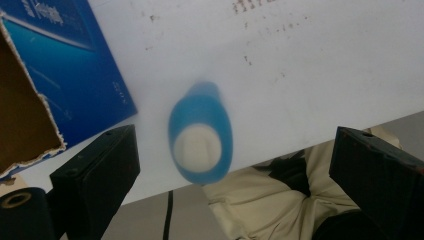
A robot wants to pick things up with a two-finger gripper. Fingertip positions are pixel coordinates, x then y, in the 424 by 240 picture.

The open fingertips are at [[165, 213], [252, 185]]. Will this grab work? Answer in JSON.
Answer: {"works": false, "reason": "misses"}

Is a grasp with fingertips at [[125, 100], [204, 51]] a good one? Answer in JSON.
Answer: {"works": false, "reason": "misses"}

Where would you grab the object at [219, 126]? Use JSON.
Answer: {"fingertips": [[156, 139], [242, 136]]}

